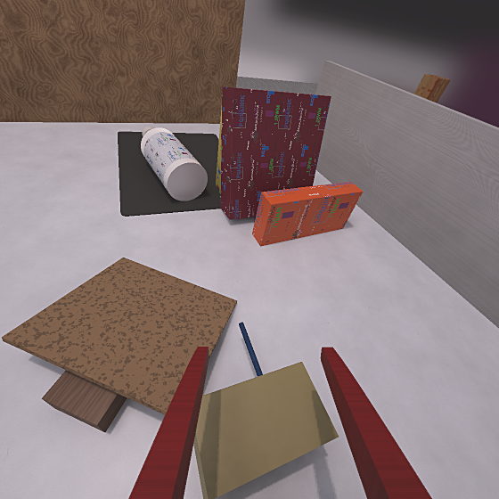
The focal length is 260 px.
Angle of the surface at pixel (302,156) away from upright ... 13°
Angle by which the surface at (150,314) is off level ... 15°
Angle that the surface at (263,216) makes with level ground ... 89°
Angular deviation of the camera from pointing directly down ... 46°
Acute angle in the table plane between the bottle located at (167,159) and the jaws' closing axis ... 57°
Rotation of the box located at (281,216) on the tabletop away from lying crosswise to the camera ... 25°
